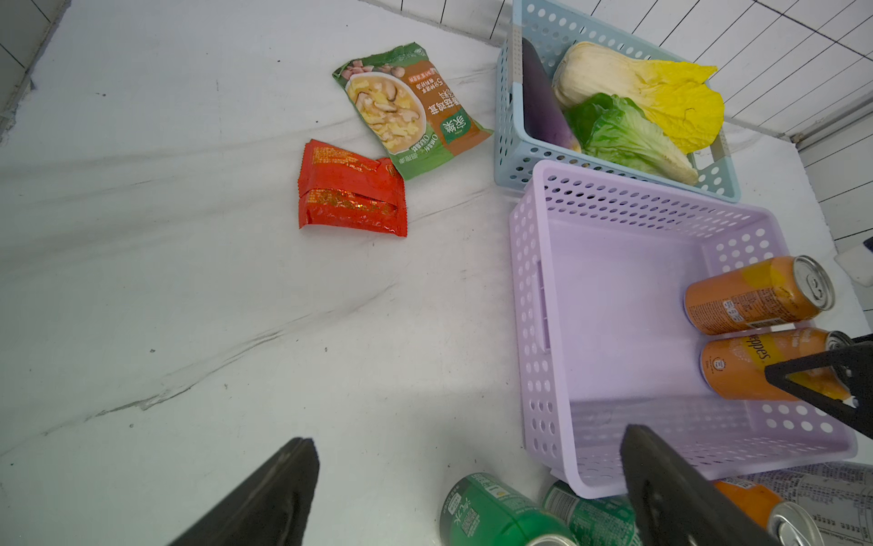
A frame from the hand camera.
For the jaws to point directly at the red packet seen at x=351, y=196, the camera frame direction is up.
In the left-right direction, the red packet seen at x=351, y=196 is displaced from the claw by 9cm left.
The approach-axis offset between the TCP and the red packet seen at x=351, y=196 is 22cm.
